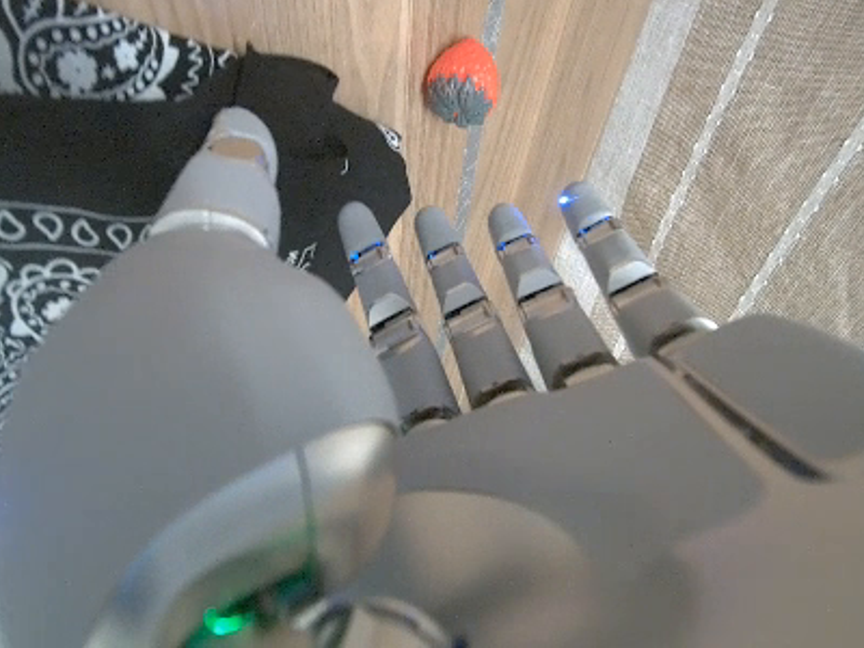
To grasp the sphere, what opening width is needed (metres)?
=> 0.043 metres
what depth is the sphere at
(in metres)
=> 0.261 metres
